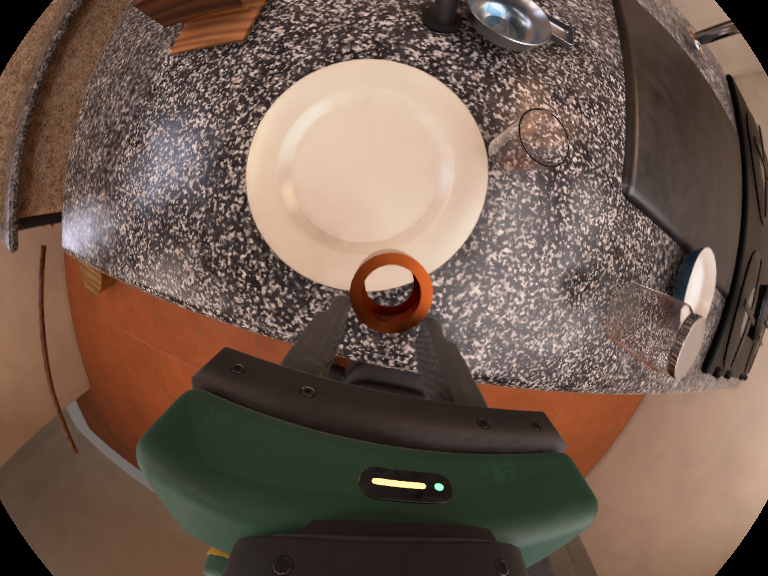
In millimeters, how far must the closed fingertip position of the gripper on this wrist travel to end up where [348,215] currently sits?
154

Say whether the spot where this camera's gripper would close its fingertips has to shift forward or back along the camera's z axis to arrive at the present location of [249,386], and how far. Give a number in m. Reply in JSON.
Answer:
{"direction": "back", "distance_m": 0.126}

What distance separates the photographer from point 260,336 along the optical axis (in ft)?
4.343

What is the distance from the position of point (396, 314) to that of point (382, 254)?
6.8 cm

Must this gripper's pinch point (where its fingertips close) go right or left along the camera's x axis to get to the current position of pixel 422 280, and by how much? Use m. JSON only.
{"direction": "right", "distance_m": 0.026}

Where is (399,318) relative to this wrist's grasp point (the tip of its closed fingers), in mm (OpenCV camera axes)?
(13, 0, 26)

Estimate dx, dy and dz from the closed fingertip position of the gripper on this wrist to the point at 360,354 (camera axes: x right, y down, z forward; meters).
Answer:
(-0.031, 0.064, 0.158)

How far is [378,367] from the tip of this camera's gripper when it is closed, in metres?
0.542

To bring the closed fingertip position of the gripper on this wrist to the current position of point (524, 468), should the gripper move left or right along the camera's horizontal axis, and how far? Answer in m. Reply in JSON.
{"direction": "right", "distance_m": 0.035}

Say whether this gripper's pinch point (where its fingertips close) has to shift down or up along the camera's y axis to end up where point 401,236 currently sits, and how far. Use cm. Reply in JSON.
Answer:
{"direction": "up", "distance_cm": 8.2}

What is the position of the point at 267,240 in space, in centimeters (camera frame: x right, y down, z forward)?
(-13.5, -5.5, 28.3)

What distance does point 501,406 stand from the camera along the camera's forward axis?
1.450 metres

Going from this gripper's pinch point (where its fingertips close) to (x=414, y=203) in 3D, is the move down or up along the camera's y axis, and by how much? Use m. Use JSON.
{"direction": "up", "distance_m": 0.119}

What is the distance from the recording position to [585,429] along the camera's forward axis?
1.571 metres

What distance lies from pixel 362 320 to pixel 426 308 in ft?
0.146

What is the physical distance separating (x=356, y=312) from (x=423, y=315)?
0.150 feet

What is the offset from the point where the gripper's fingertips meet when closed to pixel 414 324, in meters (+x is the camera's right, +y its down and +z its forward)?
(0.021, 0.001, -0.004)

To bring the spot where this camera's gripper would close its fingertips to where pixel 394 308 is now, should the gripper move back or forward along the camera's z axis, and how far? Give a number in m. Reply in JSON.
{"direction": "forward", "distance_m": 0.035}

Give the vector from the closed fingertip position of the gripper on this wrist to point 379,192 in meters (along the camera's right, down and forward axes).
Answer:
(-0.005, -0.131, 0.098)

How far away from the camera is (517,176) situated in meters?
0.278
